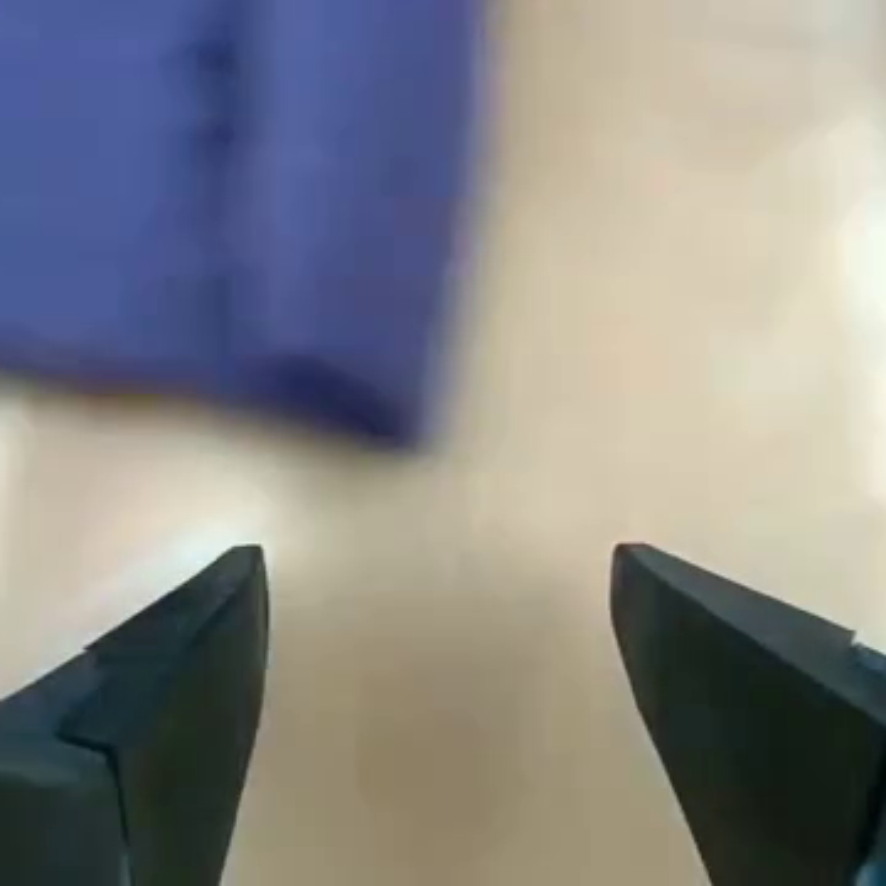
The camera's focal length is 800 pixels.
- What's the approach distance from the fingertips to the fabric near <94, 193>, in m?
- roughly 0.041 metres
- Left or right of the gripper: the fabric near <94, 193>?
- left
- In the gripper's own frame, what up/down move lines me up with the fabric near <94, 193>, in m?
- 0.051 metres up
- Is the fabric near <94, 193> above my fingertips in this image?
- yes
